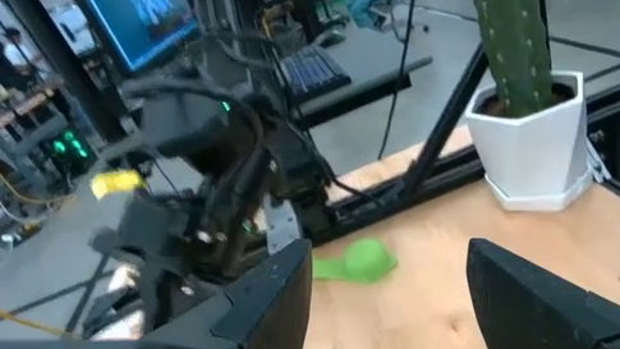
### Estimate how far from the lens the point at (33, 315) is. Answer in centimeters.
249.0

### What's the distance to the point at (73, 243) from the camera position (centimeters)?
315.5

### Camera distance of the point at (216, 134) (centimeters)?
30.6

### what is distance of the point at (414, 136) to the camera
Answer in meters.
2.575

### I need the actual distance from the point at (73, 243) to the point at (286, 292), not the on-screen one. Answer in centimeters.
354.7

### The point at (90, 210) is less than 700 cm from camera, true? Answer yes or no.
Yes

